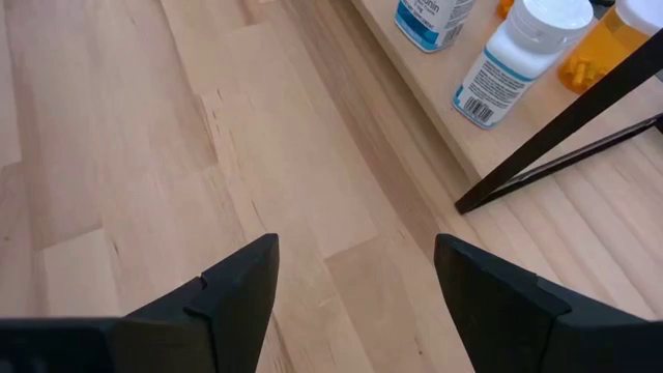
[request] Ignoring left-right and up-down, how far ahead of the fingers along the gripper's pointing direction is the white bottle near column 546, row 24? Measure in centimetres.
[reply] 10.0 centimetres.
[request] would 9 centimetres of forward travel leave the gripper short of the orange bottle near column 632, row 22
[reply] Yes.
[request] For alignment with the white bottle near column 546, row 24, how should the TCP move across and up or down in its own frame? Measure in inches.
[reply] Right: 4.1 inches, up: 2.9 inches.
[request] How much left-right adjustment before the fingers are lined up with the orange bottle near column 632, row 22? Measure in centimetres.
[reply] Right: 18.4 centimetres.
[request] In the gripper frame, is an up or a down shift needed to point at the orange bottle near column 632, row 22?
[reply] Up.
